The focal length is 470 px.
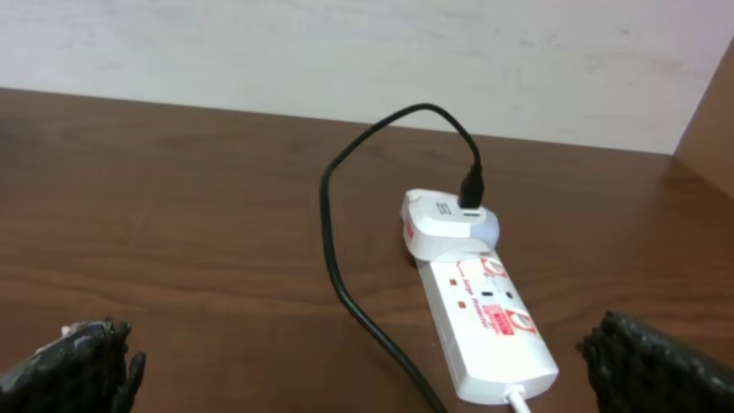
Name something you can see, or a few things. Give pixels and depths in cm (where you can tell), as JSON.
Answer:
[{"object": "pale wall", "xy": [324, 9], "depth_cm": 53.7}, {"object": "black cable", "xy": [342, 293]}]

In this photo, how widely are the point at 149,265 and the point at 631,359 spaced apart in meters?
0.323

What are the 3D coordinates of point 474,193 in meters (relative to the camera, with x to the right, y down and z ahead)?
(0.082, -0.010, 0.358)

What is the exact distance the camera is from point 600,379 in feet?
0.320

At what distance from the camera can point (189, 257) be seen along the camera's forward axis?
345 mm

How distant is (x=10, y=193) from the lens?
37.8 cm

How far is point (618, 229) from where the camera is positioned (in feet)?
1.574

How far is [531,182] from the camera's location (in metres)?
0.542

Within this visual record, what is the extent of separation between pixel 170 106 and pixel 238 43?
0.117 metres

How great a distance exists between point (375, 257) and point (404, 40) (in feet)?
1.022

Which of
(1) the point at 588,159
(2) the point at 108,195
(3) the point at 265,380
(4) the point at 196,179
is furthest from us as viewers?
(1) the point at 588,159

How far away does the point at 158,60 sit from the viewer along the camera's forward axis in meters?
0.552

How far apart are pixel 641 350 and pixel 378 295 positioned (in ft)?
0.872

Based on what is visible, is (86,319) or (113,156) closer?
(86,319)

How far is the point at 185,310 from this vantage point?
0.993 ft

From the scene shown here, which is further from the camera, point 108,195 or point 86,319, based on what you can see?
point 108,195

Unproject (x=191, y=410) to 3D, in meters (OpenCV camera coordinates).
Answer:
(-0.094, 0.109, 0.246)

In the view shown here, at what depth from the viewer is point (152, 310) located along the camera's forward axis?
298 millimetres
